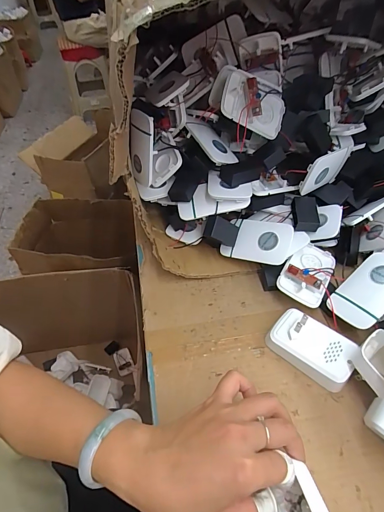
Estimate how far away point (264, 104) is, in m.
0.400
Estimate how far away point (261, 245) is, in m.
0.421
